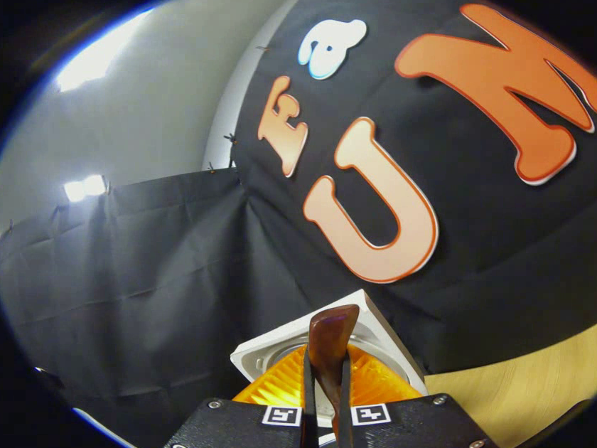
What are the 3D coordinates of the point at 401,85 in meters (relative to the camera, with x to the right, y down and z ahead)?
(0.144, -0.243, 0.256)

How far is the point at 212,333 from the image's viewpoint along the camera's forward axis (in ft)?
1.997

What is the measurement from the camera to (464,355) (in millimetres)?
281

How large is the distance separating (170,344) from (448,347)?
0.769 metres

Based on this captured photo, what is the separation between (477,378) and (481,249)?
0.355 m

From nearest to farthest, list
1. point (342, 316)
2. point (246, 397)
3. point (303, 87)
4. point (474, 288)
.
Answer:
point (246, 397) < point (342, 316) < point (474, 288) < point (303, 87)

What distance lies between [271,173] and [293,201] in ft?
0.446

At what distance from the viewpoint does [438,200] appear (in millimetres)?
269

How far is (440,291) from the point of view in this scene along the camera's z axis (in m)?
0.300

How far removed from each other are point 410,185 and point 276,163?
393mm

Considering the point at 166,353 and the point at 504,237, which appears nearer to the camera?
the point at 504,237

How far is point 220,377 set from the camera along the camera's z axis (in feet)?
1.798

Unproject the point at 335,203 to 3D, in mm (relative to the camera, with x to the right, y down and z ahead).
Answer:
(70, -45, 432)

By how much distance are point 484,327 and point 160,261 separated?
923 mm

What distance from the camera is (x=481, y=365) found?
0.821ft

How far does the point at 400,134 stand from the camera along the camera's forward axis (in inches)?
11.23

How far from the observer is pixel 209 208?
2.760 feet

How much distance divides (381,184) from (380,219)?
6.6cm

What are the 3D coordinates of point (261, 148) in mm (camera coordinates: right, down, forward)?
(-118, -262, 660)

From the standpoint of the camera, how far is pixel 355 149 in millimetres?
359

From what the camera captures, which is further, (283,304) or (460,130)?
(283,304)

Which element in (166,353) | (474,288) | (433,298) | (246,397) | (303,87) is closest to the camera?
(246,397)

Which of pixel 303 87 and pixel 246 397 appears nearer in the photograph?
pixel 246 397
